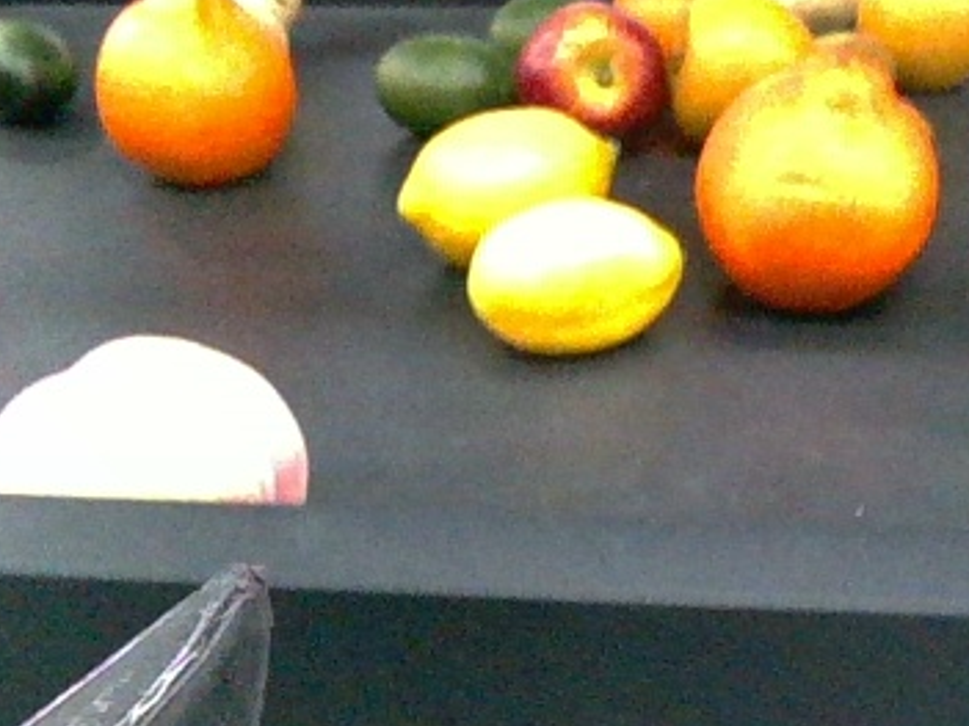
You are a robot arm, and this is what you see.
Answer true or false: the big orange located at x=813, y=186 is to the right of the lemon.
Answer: true
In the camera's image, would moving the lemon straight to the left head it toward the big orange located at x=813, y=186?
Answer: no
